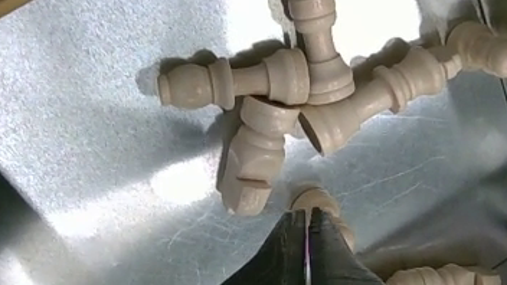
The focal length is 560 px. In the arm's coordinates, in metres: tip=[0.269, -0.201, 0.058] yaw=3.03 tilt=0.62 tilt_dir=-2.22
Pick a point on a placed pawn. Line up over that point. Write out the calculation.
Placed pawn: pixel (190, 87)
Spot straight below the gripper: (276, 187)
Error right in the image ≈ -0.024 m
Error up in the image ≈ 0.033 m
Image right, in the arm's axes = (cos(yaw), sin(yaw)) = (cos(3.03), sin(3.03)) = (-0.994, 0.111)
Image up, in the arm's axes = (-sin(yaw), cos(yaw)) = (-0.111, -0.994)
Move = error right × image right + error up × image up = -0.024 × (-0.994, 0.111) + 0.033 × (-0.111, -0.994) = (0.020, -0.035) m
New position = tip + move = (0.269, -0.201) + (0.020, -0.035) = (0.289, -0.236) m
Length of the move = √(0.020² + (-0.035)²) = 0.040 m
Already lined up (within 0.02 m)? 0.040 ≥ 0.02, so no
